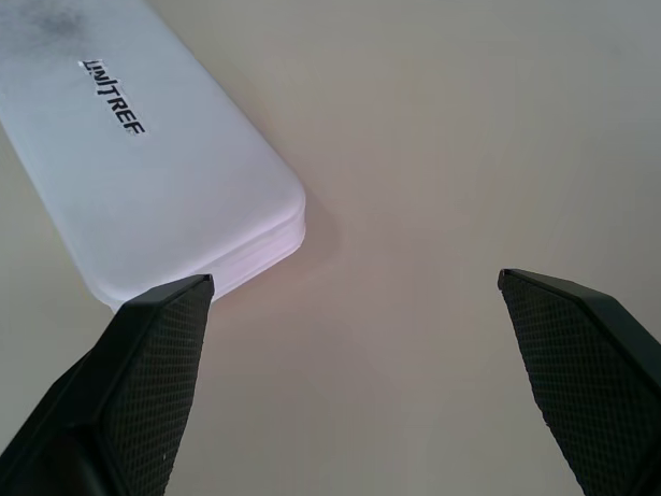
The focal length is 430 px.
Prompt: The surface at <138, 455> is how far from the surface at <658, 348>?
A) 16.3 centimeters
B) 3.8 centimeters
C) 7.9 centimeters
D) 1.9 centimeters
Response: C

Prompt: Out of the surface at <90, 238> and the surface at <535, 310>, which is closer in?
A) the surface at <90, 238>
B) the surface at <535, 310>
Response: B

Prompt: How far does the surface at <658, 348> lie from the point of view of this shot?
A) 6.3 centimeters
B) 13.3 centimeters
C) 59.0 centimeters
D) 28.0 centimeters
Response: A

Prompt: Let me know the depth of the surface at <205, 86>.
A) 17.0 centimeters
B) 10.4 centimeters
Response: A

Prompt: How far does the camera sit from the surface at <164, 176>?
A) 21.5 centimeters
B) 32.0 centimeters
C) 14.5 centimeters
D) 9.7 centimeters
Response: C

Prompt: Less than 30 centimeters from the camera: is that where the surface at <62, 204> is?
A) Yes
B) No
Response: A

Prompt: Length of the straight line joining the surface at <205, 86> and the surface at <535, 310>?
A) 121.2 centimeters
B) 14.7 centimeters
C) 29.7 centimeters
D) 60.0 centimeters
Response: B

